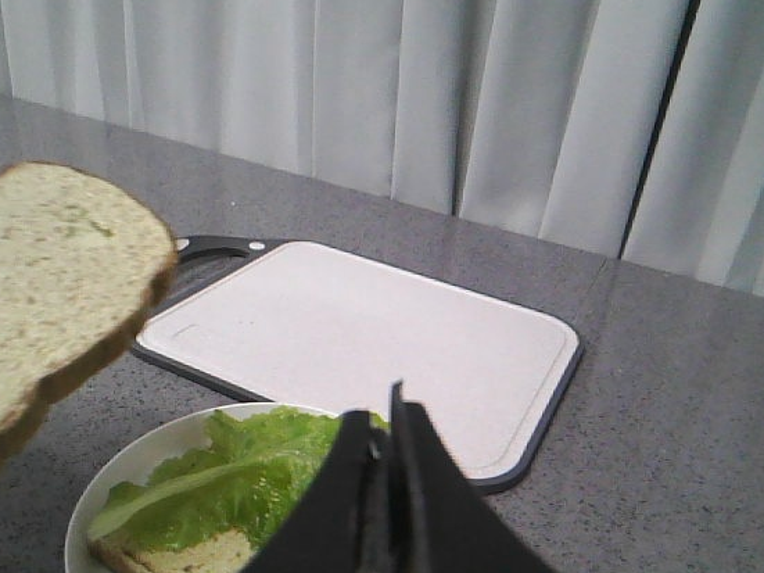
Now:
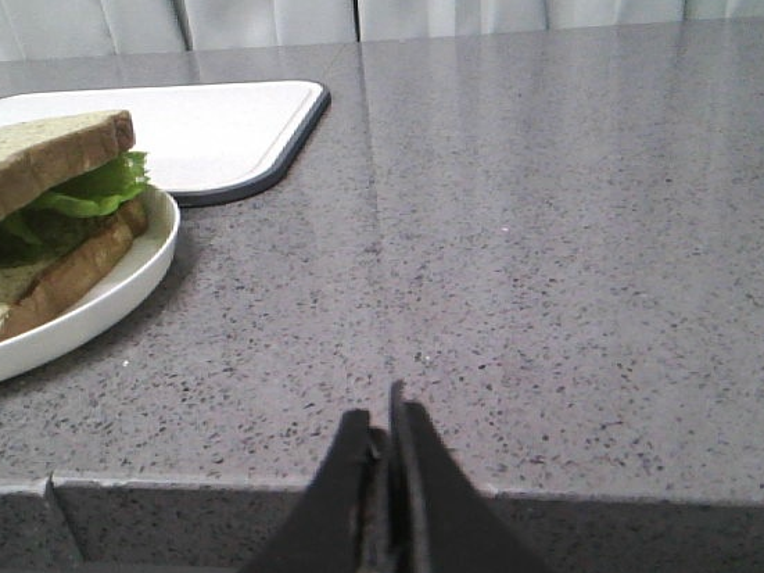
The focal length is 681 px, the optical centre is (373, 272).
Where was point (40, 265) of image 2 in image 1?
hidden
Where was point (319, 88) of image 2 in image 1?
[575, 339]
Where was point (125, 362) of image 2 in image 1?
out of view
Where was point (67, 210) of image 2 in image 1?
hidden
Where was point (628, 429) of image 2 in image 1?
out of view
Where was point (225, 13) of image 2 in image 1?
[499, 194]
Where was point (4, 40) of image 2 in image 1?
[302, 159]
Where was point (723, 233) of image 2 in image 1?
out of view
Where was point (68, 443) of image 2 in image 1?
out of view
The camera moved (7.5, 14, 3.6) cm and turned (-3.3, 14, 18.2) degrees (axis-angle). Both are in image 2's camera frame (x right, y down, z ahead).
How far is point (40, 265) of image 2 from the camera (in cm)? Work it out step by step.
Match in image 1: hidden, so can't triangulate
Estimated depth ~ 28.8 cm
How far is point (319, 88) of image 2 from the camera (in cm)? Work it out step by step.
Match in image 1: (575, 339)
Lens distortion: small
Corrected for the turn = (575, 339) rotated by (3.3, -14, -18.2) degrees = (410, 260)
Disparity in y = 260 - 88 = 172 px
Pixels from centre = 260 - 272 = -12 px
Depth = (focal length * move down - pixels from centre * move ahead) / disparity = (681 * 14 - (-12) * 3.6) / 172 = (9534 - (-43.2)) / 172 = 9577.2 / 172 = 55.7 cm
